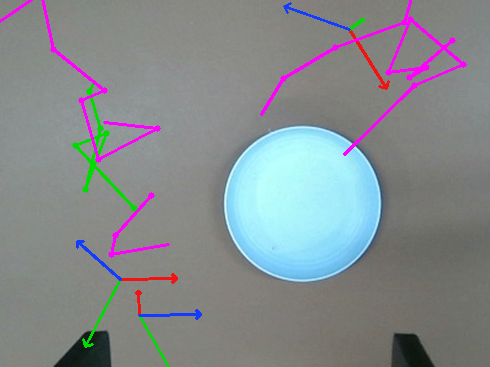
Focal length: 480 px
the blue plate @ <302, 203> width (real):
20.2 centimeters
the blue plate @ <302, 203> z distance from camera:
62.6 centimeters
